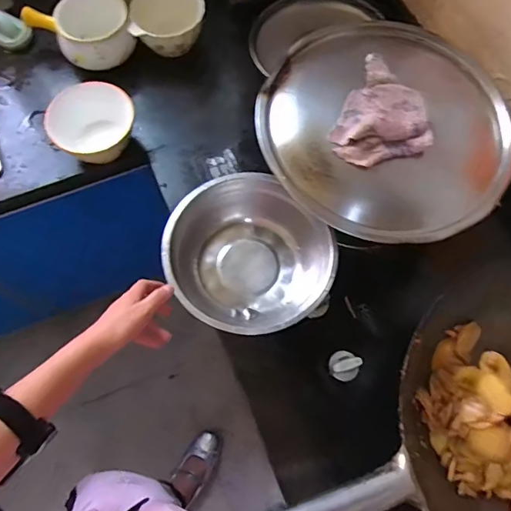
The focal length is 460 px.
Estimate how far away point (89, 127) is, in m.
0.681
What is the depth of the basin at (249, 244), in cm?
64.6
